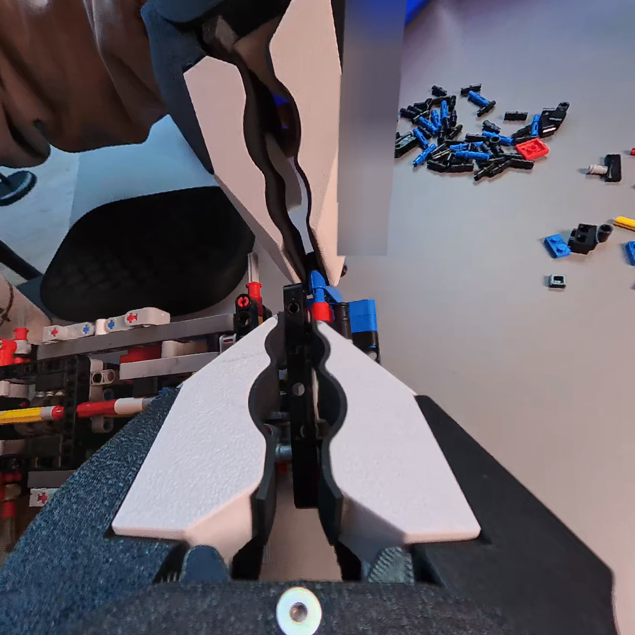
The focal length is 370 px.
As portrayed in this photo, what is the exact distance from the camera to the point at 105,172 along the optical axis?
1.375 feet

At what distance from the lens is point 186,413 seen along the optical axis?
0.084 meters

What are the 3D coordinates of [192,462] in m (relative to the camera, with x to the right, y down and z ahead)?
(-0.026, 0.030, 0.072)

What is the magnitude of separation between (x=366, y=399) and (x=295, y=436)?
0.049 meters

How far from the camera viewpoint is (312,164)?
0.147 m

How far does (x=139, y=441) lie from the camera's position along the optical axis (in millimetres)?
76

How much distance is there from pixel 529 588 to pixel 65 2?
36.2cm

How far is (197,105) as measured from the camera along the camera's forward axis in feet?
0.523

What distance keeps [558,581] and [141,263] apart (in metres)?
0.301

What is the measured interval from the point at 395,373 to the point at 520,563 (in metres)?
0.159

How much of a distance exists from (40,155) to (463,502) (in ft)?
1.334

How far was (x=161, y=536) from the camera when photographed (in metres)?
0.058

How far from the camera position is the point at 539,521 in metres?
0.063

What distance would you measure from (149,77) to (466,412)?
0.284 meters

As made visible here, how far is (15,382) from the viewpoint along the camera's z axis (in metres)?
0.180

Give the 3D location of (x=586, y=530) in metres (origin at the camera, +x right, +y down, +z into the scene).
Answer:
(0.115, 0.093, 0.156)

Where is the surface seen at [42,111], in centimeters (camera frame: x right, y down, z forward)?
(-21.1, -15.4, 29.1)

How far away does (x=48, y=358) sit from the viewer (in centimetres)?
17.1
